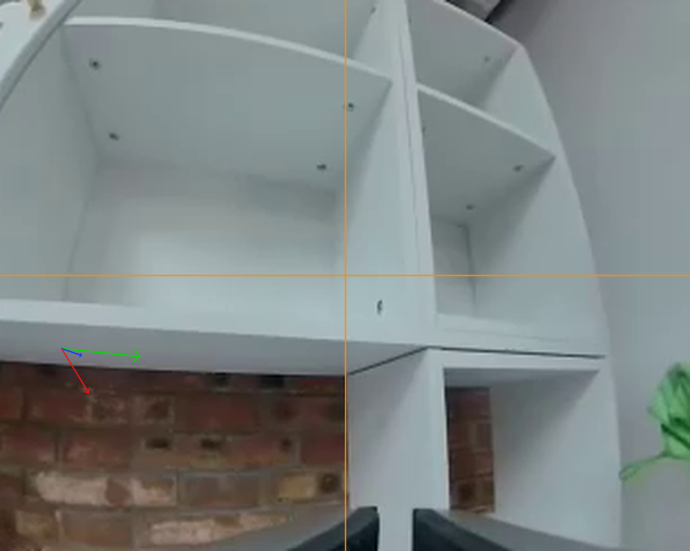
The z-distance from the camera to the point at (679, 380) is 18.2 cm.
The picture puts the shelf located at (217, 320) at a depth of 23.3 cm.
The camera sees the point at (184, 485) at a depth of 42.0 cm.
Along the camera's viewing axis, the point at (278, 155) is 52.8 cm out.
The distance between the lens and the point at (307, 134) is 48.9 cm.
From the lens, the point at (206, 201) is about 53.5 cm away.
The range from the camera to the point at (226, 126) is 46.9 cm.
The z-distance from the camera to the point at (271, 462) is 46.7 cm.
